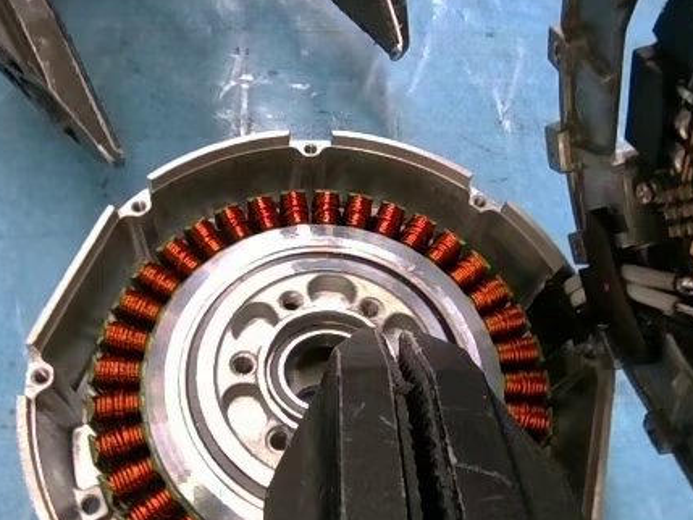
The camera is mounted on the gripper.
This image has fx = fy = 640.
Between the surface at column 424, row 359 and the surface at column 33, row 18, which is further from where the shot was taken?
The surface at column 33, row 18, I'd say.
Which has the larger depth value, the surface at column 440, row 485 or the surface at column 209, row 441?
The surface at column 209, row 441, I'd say.
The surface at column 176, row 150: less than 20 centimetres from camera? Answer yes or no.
yes
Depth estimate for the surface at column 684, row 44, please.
About 8.4 centimetres.
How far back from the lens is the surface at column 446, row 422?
The depth is 6.9 centimetres.
